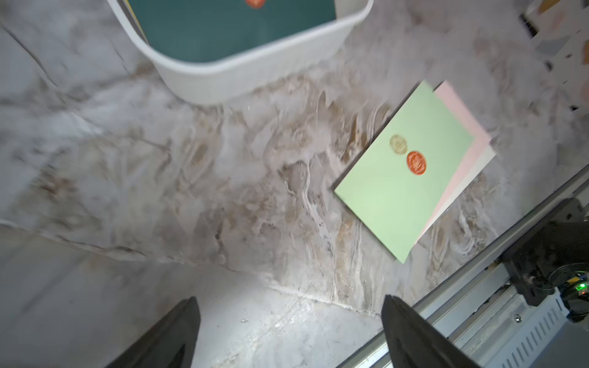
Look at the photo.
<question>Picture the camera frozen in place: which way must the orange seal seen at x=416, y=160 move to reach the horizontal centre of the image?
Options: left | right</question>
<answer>left</answer>
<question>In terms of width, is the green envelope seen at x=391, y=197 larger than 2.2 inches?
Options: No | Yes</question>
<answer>Yes</answer>
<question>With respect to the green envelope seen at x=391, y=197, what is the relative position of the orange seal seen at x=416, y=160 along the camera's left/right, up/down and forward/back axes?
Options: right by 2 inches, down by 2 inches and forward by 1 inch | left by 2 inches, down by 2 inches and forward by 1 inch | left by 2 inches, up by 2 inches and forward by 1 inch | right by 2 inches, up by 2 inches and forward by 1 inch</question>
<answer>right by 2 inches, up by 2 inches and forward by 1 inch</answer>
